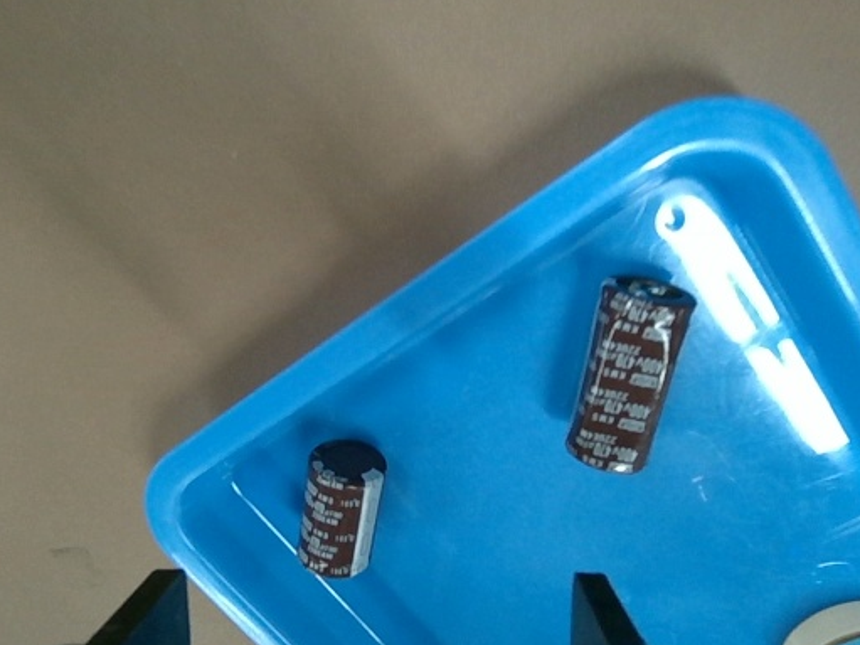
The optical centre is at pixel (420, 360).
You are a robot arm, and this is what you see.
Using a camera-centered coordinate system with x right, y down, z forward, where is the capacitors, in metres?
(-0.029, 0.053, 0.236)
